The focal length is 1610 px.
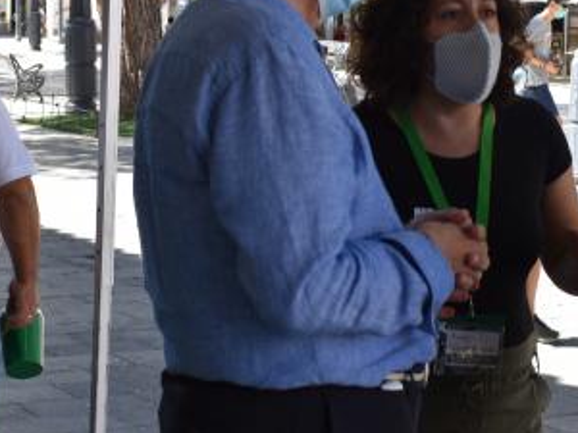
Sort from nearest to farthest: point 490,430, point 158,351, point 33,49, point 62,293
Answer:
1. point 490,430
2. point 158,351
3. point 62,293
4. point 33,49

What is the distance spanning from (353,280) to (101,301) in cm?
176

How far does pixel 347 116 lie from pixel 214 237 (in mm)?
259

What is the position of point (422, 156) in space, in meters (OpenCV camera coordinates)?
(0.25, -0.11, 3.04)

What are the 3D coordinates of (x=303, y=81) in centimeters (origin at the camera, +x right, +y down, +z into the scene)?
(2, -19, 224)

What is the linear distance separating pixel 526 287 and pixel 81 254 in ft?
28.0

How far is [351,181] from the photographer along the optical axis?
227 cm

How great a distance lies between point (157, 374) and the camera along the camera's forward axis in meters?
7.70

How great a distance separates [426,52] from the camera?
307cm

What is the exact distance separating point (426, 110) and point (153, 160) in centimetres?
89

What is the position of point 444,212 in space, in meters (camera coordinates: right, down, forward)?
(0.24, -0.01, 2.51)

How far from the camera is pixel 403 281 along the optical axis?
2304 mm

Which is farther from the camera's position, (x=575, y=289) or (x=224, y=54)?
(x=575, y=289)

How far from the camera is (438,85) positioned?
9.87 ft

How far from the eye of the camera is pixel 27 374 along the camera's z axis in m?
4.38

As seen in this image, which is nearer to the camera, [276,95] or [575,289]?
[276,95]

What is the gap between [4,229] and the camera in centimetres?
417

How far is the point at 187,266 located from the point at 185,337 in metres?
0.11

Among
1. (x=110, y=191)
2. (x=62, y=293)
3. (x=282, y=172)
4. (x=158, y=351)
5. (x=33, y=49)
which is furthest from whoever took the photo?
(x=33, y=49)

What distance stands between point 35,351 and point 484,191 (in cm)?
174

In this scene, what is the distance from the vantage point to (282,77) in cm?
223

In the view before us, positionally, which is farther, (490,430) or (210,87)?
(490,430)

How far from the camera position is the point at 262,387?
2.32 meters
